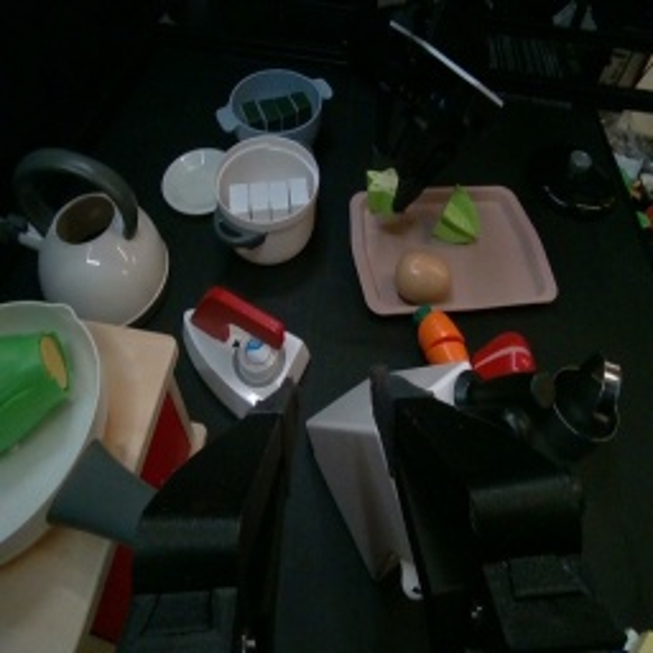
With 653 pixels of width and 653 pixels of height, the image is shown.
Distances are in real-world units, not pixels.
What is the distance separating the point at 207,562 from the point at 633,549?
0.368 metres

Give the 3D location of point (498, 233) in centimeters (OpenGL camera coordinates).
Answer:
(19.6, 8.3, -45.8)

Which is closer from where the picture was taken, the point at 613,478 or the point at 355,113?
the point at 613,478

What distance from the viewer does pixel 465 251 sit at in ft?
1.455

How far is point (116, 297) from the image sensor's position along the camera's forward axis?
35.9 cm

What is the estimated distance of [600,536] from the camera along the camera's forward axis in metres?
0.313

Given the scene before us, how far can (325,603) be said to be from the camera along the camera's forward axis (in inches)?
11.32

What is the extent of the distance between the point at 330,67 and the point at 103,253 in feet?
1.355

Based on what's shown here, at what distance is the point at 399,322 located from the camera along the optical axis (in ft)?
1.310

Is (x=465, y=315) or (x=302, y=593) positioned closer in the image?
(x=302, y=593)

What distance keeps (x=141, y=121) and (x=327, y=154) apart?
256 millimetres

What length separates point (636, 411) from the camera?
0.363 metres

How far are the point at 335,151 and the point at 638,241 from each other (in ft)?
1.212

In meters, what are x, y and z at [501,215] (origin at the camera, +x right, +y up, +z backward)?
(0.205, 0.101, -0.471)

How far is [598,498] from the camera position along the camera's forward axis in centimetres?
32.7

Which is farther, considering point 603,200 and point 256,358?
point 603,200

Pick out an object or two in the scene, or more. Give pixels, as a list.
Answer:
- kettle (90, 251)

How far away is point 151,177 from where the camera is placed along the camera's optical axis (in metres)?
0.487
